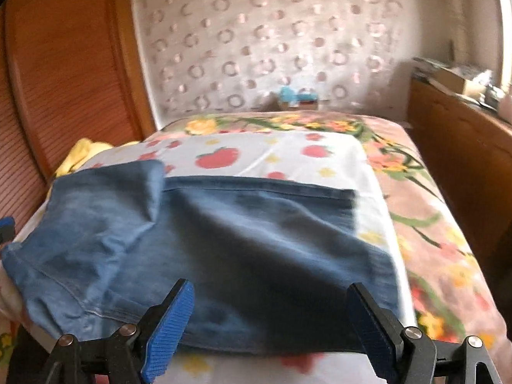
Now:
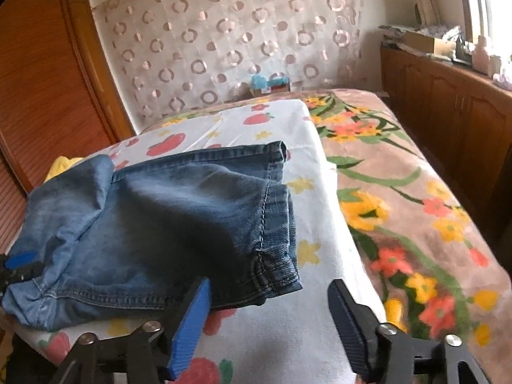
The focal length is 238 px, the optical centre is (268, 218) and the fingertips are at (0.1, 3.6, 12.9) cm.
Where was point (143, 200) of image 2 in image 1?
[209, 224]
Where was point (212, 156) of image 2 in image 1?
[282, 188]
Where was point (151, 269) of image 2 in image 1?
[231, 309]
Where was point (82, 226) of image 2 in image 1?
[133, 238]
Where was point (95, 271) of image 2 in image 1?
[156, 297]
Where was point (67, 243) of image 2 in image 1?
[117, 255]
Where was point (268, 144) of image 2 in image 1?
[341, 190]
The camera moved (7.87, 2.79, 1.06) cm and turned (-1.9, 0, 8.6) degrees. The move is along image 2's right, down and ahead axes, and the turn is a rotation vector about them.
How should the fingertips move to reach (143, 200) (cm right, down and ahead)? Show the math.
Same point in image 1: (209, 224)
Lens distortion: too large to triangulate
Depth ≈ 21.5 cm
Right of the camera ≈ -12.5 cm
Down from the camera ≈ -1.8 cm
Offset = (right, down, depth) - fingertips = (-12.5, -1.8, 21.5) - (0.1, 3.6, 12.9) = (-12.6, -5.4, 8.6) cm
Between the fingers? no
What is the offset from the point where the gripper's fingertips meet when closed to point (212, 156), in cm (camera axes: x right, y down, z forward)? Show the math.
Same point in image 1: (282, 188)
Lens distortion: small
Without the rotation = (282, 188) rotated by (1.9, 0, -8.6) degrees = (277, 178)
Shift in x = 277 - 212 = 65 px
Pixels from centre = 277 - 268 = 9 px
Depth = (focal length * move right - pixels from centre * move ahead) / shift = (238 * 7.87 - 9 * 1.06) / 65 = (1873.06 - 9.54) / 65 = 1863.52 / 65 = 28.7 cm
Right of the camera ≈ -6.9 cm
Down from the camera ≈ -7.9 cm
Offset = (right, down, depth) - fingertips = (-6.9, -7.9, 28.7) - (0.1, 3.6, 12.9) = (-7.0, -11.5, 15.8) cm
Between the fingers? no
